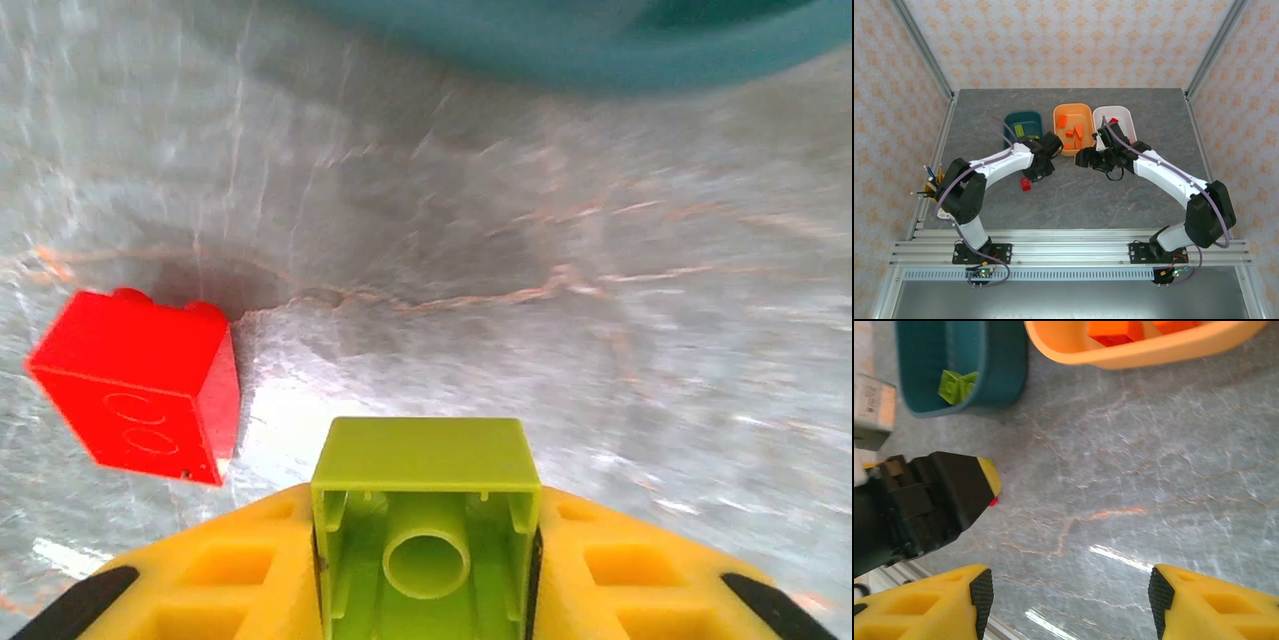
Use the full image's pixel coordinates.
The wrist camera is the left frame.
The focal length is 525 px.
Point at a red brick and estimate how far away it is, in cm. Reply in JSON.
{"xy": [132, 393], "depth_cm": 10.2}
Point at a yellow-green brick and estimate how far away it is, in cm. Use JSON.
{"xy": [426, 460], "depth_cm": 8.3}
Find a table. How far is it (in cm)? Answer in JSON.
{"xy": [599, 335], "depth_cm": 13.4}
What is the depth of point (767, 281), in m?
0.132
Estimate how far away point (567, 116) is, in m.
0.121
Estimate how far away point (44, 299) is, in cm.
12.7
